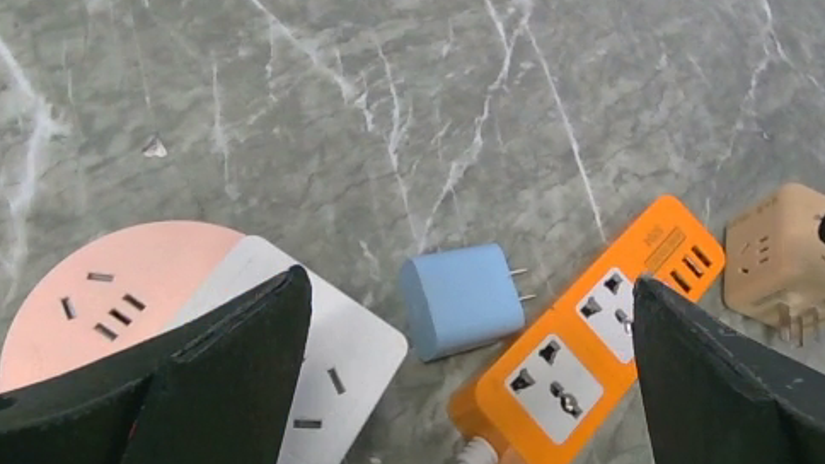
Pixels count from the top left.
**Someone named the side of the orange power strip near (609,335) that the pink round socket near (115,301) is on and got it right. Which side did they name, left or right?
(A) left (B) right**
A

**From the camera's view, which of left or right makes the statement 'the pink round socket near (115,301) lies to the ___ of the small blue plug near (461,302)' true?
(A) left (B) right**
A

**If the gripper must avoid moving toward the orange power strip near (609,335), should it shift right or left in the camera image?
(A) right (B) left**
B

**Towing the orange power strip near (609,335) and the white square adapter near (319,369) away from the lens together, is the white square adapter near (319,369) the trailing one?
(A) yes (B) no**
A

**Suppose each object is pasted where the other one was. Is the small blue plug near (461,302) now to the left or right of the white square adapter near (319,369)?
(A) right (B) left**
B

